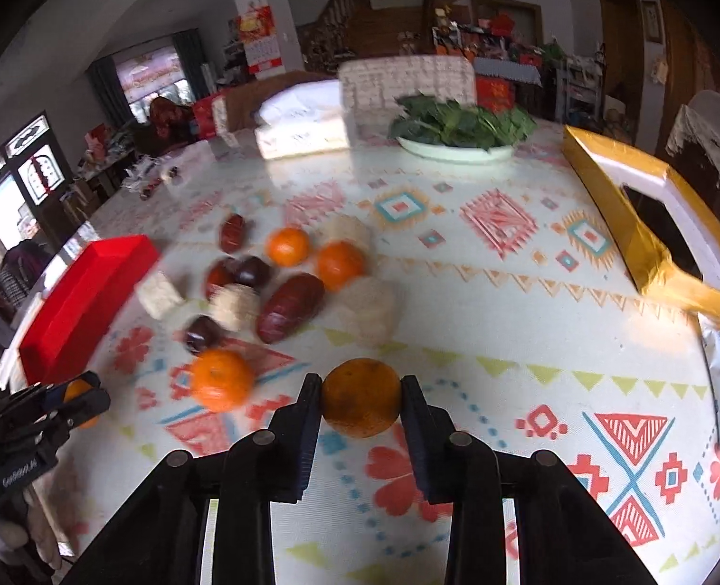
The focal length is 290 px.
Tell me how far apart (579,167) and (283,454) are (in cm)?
41.6

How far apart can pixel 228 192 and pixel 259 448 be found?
38.7 cm

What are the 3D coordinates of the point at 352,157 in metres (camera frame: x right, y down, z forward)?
(-0.010, -0.184, 0.366)

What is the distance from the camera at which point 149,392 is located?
0.540ft

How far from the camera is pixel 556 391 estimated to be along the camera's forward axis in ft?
0.41

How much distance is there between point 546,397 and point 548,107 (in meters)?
4.23

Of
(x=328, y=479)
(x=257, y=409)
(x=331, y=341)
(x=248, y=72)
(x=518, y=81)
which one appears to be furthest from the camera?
(x=248, y=72)

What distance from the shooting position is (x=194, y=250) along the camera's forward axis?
0.28 metres

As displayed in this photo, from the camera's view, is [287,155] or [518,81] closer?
[287,155]

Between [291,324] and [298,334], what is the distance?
0.052 ft

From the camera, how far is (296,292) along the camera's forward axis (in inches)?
6.61

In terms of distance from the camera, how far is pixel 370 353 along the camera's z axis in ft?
0.54

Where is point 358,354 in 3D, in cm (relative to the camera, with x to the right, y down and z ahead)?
(-0.1, 3.6, 16.5)

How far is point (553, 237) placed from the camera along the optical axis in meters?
0.21

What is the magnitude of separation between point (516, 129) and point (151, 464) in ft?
1.58

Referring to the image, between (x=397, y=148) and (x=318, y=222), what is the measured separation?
19.3 cm

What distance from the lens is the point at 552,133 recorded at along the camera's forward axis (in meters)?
0.40

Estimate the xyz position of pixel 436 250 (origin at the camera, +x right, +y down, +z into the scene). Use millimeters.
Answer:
(58, -32, 214)

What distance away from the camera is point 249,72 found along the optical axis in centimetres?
205.5

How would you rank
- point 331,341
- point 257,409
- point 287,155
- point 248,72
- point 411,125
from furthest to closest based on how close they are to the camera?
point 248,72 → point 287,155 → point 411,125 → point 331,341 → point 257,409

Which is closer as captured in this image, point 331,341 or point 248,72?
point 331,341

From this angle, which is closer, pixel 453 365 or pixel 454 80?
pixel 453 365

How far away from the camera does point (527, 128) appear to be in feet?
0.91
